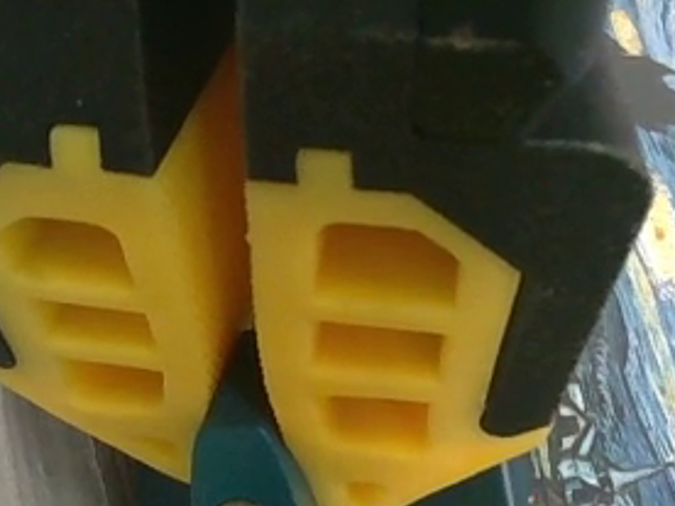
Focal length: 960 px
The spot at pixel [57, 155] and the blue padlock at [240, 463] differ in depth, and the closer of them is the spot at pixel [57, 155].
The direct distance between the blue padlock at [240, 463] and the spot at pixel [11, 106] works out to 0.046 m.
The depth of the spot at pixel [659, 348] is 0.168 m.
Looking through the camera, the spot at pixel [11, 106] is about 0.061 m away.
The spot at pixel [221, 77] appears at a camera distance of 0.072 m.
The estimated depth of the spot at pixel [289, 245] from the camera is 0.068 m.
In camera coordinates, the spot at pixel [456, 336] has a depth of 0.075 m.
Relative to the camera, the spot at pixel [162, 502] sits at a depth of 0.168 m.
